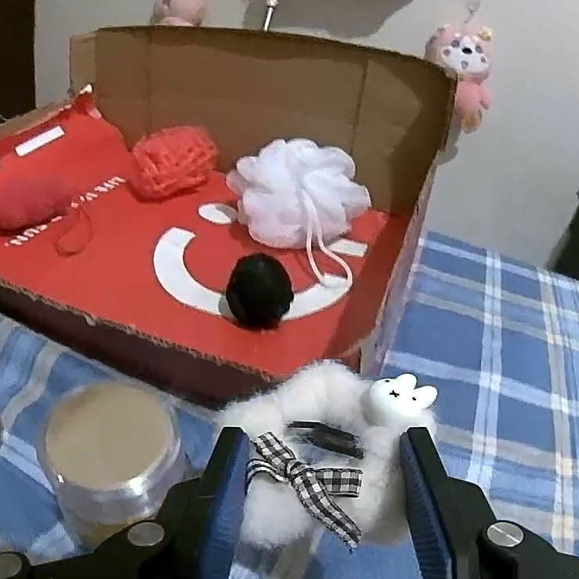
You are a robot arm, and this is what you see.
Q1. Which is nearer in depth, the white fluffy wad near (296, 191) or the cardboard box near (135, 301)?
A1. cardboard box

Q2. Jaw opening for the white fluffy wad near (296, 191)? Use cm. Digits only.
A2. 9.2

